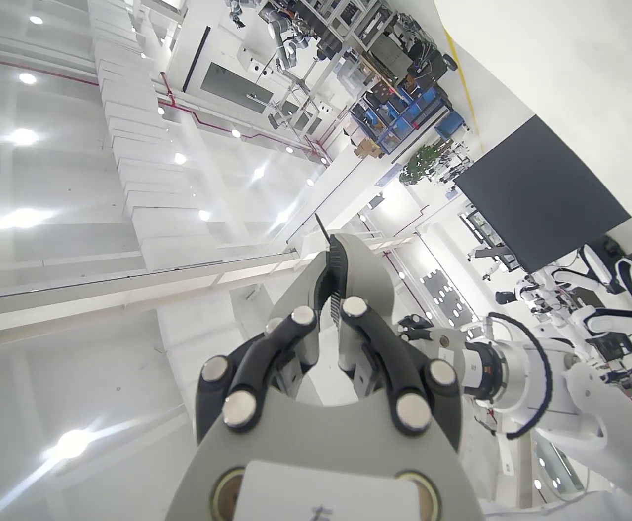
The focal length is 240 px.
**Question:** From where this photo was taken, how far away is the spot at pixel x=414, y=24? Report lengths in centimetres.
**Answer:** 283.7 cm

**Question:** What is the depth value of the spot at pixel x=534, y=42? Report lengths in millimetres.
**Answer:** 305 mm

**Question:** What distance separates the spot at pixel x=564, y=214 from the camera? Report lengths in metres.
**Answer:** 1.181 m

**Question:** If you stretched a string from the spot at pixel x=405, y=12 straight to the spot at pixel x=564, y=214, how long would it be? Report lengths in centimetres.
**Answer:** 323.1 cm

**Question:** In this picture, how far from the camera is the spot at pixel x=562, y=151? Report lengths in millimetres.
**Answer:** 1145 mm

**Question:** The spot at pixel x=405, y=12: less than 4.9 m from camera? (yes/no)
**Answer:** yes

